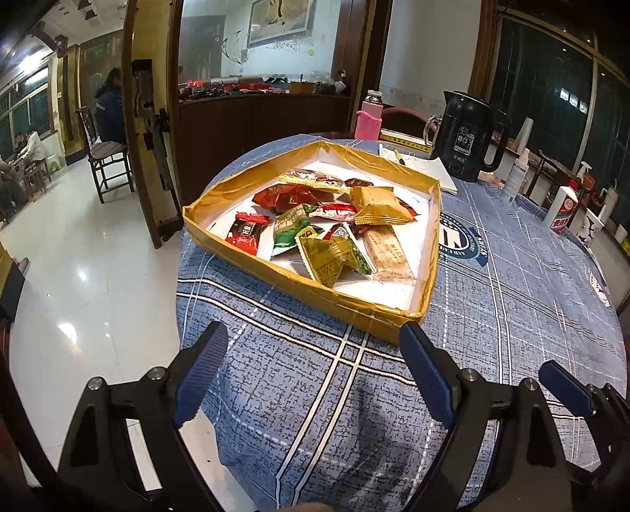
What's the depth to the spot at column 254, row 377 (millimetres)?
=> 142
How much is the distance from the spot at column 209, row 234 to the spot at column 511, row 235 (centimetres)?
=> 50.4
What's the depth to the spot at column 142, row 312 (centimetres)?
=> 96.9
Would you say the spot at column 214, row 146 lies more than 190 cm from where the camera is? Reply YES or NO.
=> NO
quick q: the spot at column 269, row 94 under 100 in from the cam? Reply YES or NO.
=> YES
